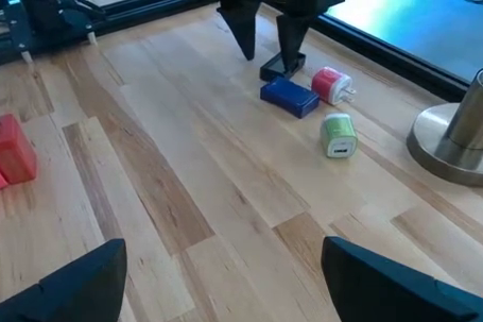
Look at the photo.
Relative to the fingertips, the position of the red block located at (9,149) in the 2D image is higher.
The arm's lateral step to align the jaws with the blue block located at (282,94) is 8.5 centimeters to the right.
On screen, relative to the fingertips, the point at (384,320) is lower.
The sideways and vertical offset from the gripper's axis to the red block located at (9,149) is 19.5 centimeters to the left and 2.3 centimeters down.
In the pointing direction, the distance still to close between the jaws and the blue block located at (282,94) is 31.9 centimeters.
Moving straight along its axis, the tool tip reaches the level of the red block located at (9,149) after 22.6 centimeters.
